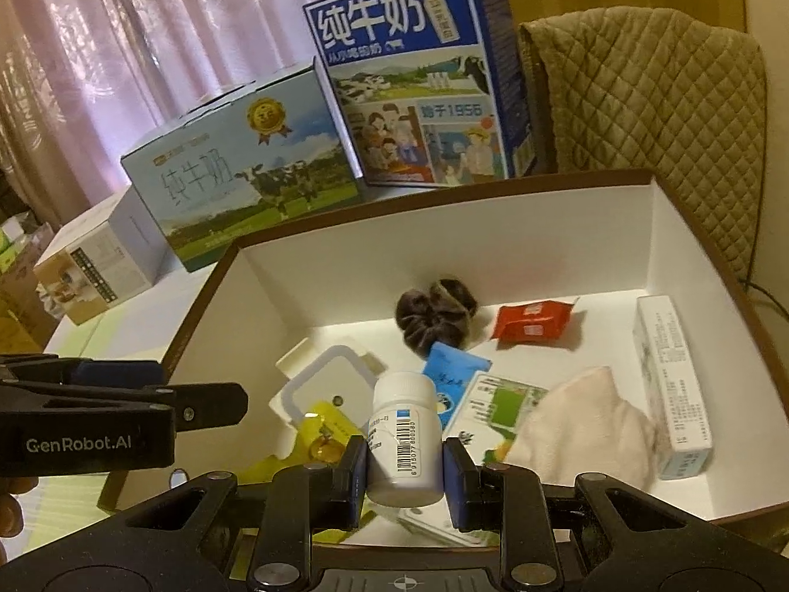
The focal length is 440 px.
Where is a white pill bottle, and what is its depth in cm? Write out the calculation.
Location: (404, 462)
Opposite edges: (368, 439), (441, 439)
Size in the image = 441 - 368 = 73 px
Physical size ≈ 2.3 cm
Depth = focal length × physical size / size in the image = 440 × 2.3 / 73 = 13.9 cm
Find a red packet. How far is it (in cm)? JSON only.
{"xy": [537, 322], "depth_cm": 31.8}
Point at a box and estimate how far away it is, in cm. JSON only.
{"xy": [420, 57], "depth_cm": 40.8}
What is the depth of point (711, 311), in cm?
21.0
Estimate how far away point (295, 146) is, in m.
0.48
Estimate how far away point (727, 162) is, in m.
0.52
